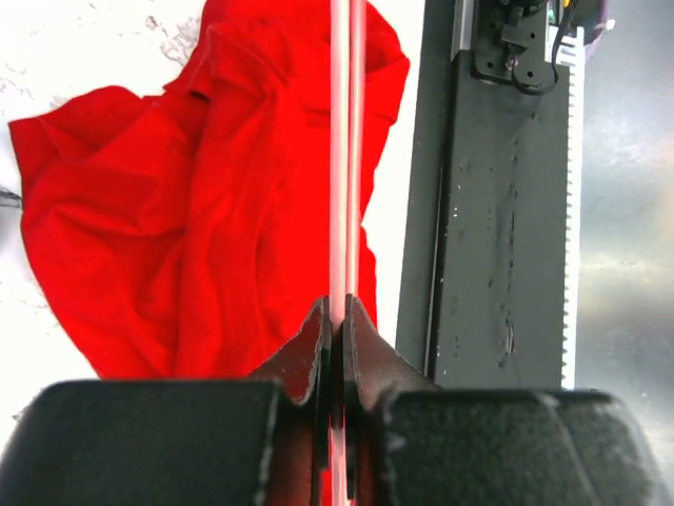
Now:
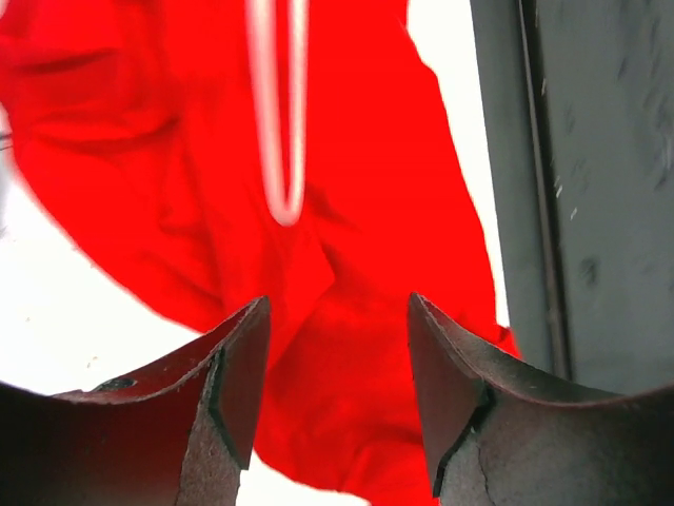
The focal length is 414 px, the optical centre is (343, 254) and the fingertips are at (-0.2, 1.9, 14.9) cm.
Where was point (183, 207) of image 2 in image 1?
[163, 300]
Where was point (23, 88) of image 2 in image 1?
[63, 173]
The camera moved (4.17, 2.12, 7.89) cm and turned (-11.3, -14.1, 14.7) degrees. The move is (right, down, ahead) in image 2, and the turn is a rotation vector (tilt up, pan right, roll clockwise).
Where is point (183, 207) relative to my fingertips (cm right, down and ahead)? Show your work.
In image 1: (163, 300)
Lens distortion: small
Corrected for the turn = (163, 300) rotated by (11.3, 14.1, -14.7) degrees = (281, 247)
Disparity in x = 281 - 183 = 98 px
Pixels from centre = 281 - 343 = -62 px
Depth = (focal length * move right - pixels from centre * move ahead) / disparity = (414 * 4.17 - (-62) * 7.89) / 98 = (1726.38 - (-489.18)) / 98 = 2215.56 / 98 = 22.6 cm
Right of the camera = (x - centre x) * depth / focal length = (183 - 343) * 22.6 / 414 = -8.7 cm
Down from the camera = (y - centre y) * depth / focal length = (207 - 254) * 22.6 / 414 = -2.6 cm
Offset = (right, down, depth) - fingertips = (-8.7, -2.6, 22.6) - (-0.2, 1.9, 14.9) = (-8.5, -4.5, 7.7) cm
Between the fingers? no
